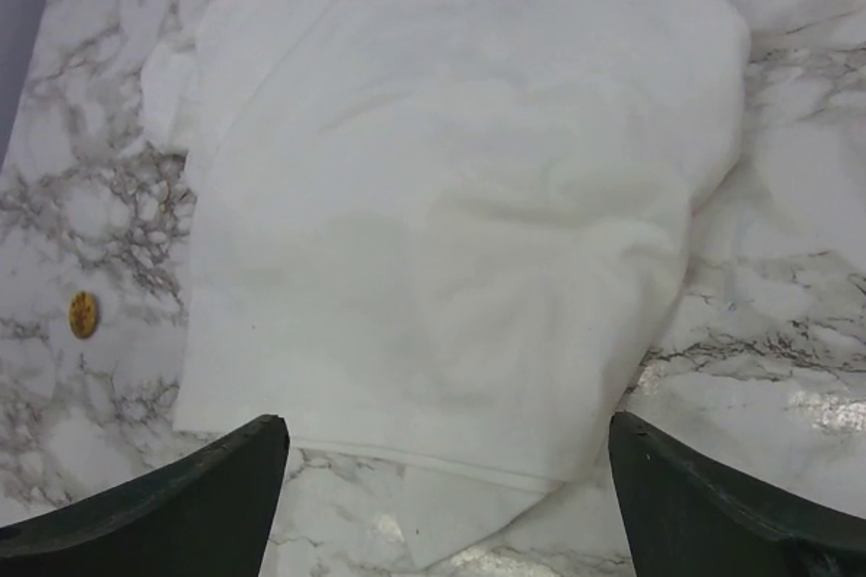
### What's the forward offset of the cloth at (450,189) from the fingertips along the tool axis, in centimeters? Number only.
17.5

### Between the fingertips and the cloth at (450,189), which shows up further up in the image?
the cloth at (450,189)

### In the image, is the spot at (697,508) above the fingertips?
no

